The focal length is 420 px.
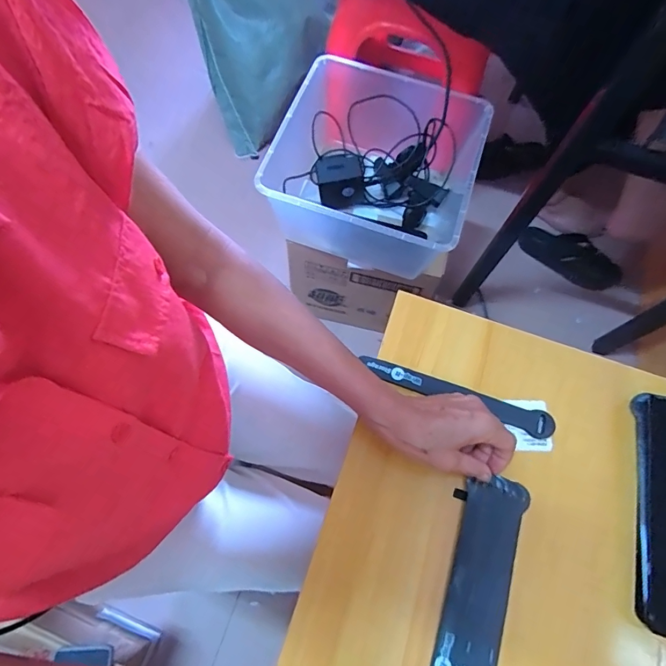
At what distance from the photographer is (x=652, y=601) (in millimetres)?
354

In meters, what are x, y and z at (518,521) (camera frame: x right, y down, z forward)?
(0.168, 0.171, 0.376)

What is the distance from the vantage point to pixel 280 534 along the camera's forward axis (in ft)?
1.461

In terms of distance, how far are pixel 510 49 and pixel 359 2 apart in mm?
316

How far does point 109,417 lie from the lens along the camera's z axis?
251 millimetres

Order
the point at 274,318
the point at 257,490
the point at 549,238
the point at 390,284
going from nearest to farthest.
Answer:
the point at 274,318 → the point at 257,490 → the point at 390,284 → the point at 549,238

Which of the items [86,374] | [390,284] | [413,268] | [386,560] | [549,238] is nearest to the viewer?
[86,374]

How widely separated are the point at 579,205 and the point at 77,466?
1201mm

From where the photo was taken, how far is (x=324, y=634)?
35.8 cm

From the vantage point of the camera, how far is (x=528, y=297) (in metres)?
1.097

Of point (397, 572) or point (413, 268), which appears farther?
point (413, 268)

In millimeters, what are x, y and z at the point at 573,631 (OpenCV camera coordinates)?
(203, 252, 349)

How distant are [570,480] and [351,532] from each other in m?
0.219

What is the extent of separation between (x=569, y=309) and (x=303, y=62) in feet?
3.127

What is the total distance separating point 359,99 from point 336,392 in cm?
58.0

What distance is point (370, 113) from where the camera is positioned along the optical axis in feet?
2.402

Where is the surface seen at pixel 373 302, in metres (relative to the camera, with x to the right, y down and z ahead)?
(0.084, -0.063, 0.867)

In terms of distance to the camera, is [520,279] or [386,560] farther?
[520,279]

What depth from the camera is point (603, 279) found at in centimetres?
106.1

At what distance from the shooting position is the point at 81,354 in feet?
0.699

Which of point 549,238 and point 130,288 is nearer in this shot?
point 130,288

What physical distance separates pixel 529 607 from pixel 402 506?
131mm

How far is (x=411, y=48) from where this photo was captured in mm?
1149
